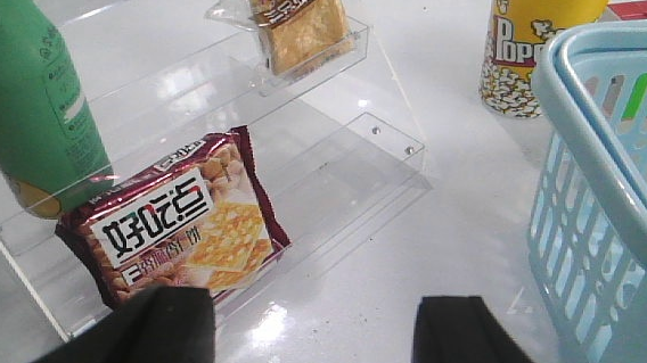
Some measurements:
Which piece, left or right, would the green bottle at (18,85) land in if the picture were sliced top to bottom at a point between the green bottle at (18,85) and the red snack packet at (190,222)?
left
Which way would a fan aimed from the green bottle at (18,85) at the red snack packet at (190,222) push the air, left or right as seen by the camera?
right
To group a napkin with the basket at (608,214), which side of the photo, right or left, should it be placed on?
right
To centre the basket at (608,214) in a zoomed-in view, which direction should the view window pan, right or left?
right
